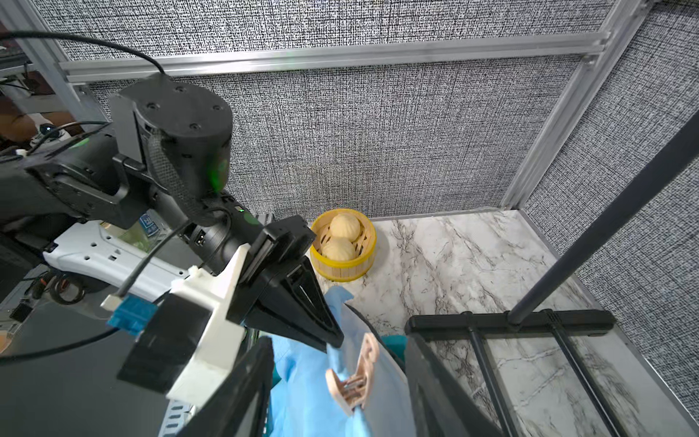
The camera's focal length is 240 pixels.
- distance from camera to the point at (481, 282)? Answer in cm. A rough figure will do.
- About 56 cm.
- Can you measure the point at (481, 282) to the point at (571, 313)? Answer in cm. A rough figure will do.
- About 16 cm.
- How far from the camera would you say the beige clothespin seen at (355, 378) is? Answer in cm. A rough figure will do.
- About 16 cm.
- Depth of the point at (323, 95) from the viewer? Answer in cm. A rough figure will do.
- About 53 cm.
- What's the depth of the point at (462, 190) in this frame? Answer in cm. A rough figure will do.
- About 74 cm.
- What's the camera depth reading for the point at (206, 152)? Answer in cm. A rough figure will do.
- About 17 cm.
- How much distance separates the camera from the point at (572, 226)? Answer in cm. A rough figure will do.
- About 59 cm.
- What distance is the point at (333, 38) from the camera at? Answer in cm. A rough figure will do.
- About 46 cm.
